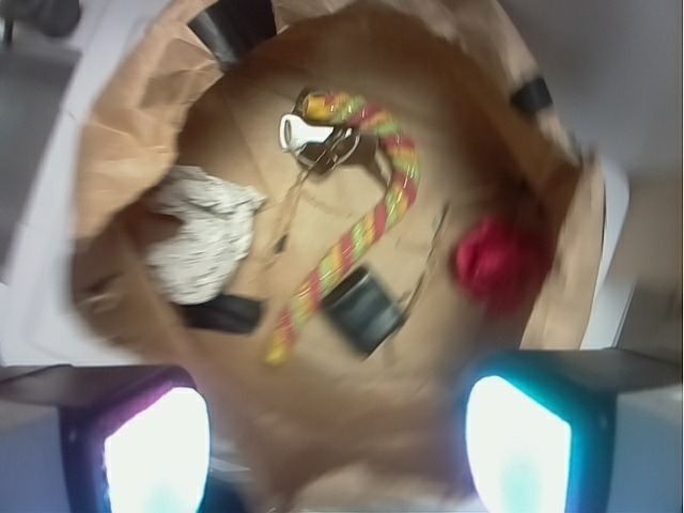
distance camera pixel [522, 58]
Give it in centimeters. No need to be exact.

From where the picture was taken, pixel [522, 58] is about 16 cm away.

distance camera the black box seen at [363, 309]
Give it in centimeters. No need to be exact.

From where the picture was taken, the black box seen at [363, 309] is about 23 cm away.

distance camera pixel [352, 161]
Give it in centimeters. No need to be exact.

From where the picture was taken, pixel [352, 161] is about 24 cm away.

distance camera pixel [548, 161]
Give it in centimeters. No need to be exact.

From where the picture was taken, pixel [548, 161] is about 18 cm away.

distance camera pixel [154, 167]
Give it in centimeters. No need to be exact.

From where the picture was taken, pixel [154, 167] is about 13 cm away.

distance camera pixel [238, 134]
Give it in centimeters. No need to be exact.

From where the picture was taken, pixel [238, 134] is about 23 cm away.

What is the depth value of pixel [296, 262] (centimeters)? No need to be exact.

Pixel [296, 262] is at a depth of 24 cm.

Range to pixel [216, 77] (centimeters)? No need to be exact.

From the lens, pixel [216, 77] is about 14 cm away.

